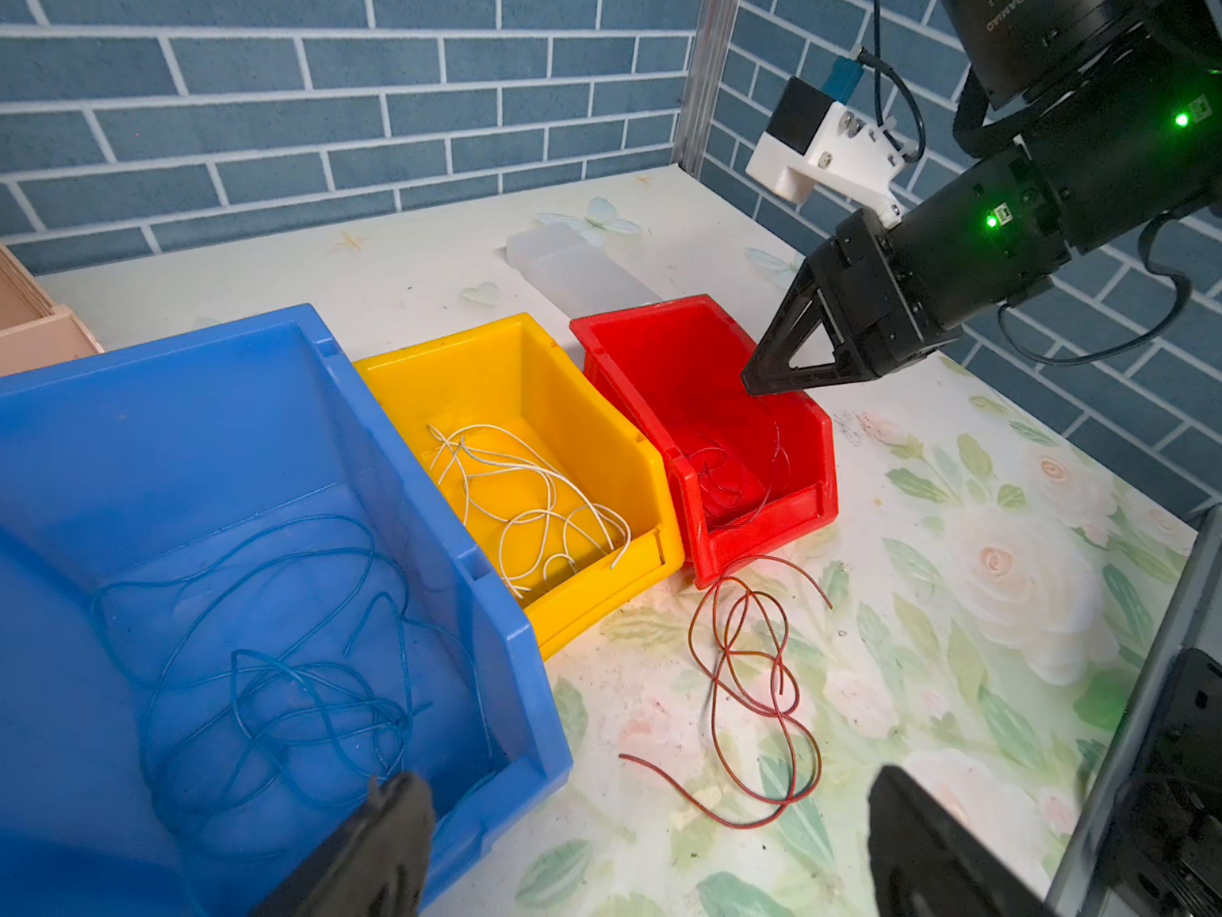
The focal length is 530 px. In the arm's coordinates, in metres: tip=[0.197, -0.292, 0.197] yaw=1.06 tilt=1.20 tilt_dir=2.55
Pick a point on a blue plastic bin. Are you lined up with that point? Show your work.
Blue plastic bin: pixel (110, 469)
Where the gripper would land if lowered vertically: (557, 893)
Offset right in the image ≈ -0.223 m
Offset up in the image ≈ 0.138 m
Image right, in the arm's axes = (cos(yaw), sin(yaw)) = (cos(1.06), sin(1.06)) = (0.489, 0.872)
Image up, in the arm's axes = (-sin(yaw), cos(yaw)) = (-0.872, 0.489)
Move = offset right × image right + offset up × image up = -0.223 × (0.489, 0.872) + 0.138 × (-0.872, 0.489) = (-0.229, -0.127) m
Goal = tip + move = (0.197, -0.292) + (-0.229, -0.127) = (-0.032, -0.419) m
Distance to move = √((-0.229)² + (-0.127)²) = 0.262 m
Lined up (within 0.02 m)? 0.262 ≥ 0.02, so no
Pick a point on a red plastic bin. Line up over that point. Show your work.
Red plastic bin: pixel (745, 449)
Where the gripper would land if lowered vertically: (557, 893)
Offset right in the image ≈ 0.111 m
Offset up in the image ≈ 0.252 m
Image right, in the arm's axes = (cos(yaw), sin(yaw)) = (cos(1.06), sin(1.06)) = (0.489, 0.872)
Image up, in the arm's axes = (-sin(yaw), cos(yaw)) = (-0.872, 0.489)
Move = offset right × image right + offset up × image up = 0.111 × (0.489, 0.872) + 0.252 × (-0.872, 0.489) = (-0.165, 0.220) m
Goal = tip + move = (0.197, -0.292) + (-0.165, 0.220) = (0.032, -0.072) m
Distance to move = √((-0.165)² + 0.220²) = 0.275 m
Lined up before the move (within 0.02 m)? 0.275 ≥ 0.02, so no
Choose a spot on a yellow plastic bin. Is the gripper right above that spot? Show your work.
Yellow plastic bin: pixel (496, 373)
Where the gripper would land if lowered vertically: (557, 893)
Offset right in the image ≈ -0.071 m
Offset up in the image ≈ 0.252 m
Image right, in the arm's axes = (cos(yaw), sin(yaw)) = (cos(1.06), sin(1.06)) = (0.489, 0.872)
Image up, in the arm's axes = (-sin(yaw), cos(yaw)) = (-0.872, 0.489)
Move = offset right × image right + offset up × image up = -0.071 × (0.489, 0.872) + 0.252 × (-0.872, 0.489) = (-0.254, 0.061) m
Goal = tip + move = (0.197, -0.292) + (-0.254, 0.061) = (-0.057, -0.231) m
Distance to move = √((-0.254)² + 0.061²) = 0.261 m
Lined up (within 0.02 m)? 0.261 ≥ 0.02, so no
